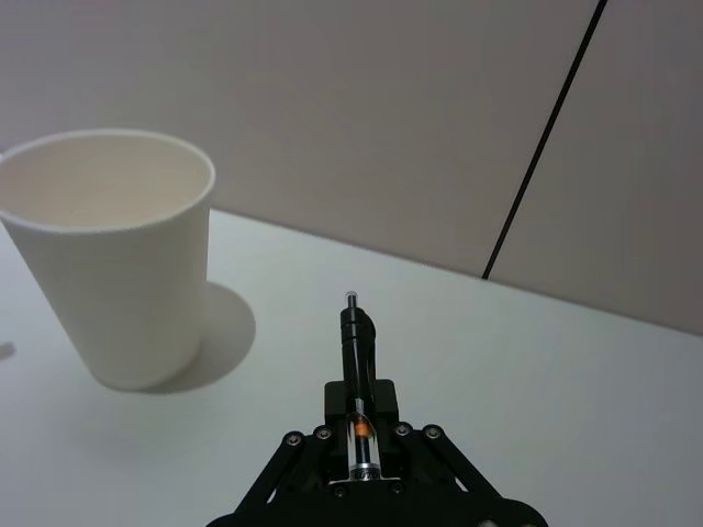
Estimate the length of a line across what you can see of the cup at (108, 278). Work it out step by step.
Actual size ≈ 13.7 cm
Edges: (108, 130), (108, 385)
Size in the image = 385 − 130 = 255 px
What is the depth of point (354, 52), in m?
0.274
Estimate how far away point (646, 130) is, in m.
0.253
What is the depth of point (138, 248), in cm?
18.0
